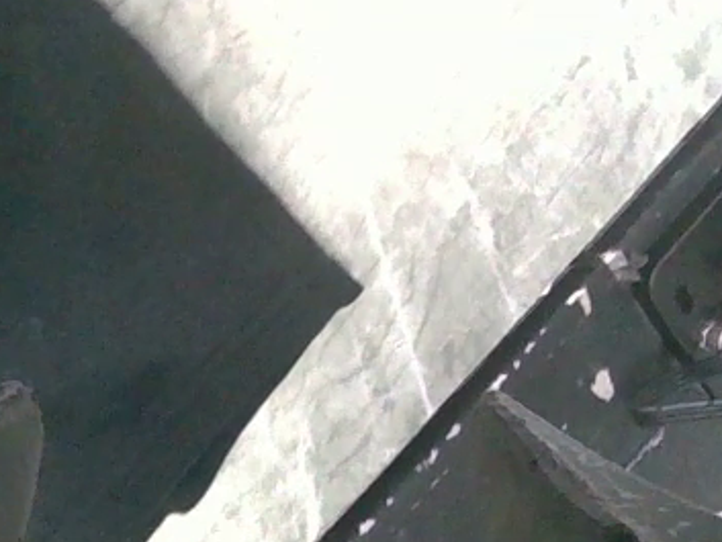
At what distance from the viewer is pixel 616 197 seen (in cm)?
29.8

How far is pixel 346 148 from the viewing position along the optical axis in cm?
25.3

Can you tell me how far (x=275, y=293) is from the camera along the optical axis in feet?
0.812

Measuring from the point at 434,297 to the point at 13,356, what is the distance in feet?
0.407

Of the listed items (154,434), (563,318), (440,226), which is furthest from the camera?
(563,318)

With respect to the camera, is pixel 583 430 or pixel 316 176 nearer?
pixel 316 176

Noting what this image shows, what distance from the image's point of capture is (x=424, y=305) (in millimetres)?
271

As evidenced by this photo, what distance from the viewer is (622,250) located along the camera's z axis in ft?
0.987

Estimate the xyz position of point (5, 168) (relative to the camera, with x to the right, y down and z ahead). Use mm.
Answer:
(-87, -25, 210)

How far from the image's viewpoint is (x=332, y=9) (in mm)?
246

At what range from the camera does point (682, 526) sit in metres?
0.089

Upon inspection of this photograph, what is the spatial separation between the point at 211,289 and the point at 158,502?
0.060 m

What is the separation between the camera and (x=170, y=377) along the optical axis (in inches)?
9.24

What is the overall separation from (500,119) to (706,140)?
0.282 feet

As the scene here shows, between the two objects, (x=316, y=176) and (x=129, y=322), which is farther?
(x=316, y=176)

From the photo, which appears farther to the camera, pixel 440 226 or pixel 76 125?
pixel 440 226

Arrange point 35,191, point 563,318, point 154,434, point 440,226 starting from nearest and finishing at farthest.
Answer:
point 35,191 → point 154,434 → point 440,226 → point 563,318

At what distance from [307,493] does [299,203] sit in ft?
0.282

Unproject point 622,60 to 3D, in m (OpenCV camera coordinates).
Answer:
(0.083, -0.067, 0.292)

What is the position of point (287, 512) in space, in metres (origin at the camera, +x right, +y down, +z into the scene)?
(-0.022, 0.071, 0.258)

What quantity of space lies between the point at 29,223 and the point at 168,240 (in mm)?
36

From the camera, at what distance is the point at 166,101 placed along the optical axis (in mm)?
228
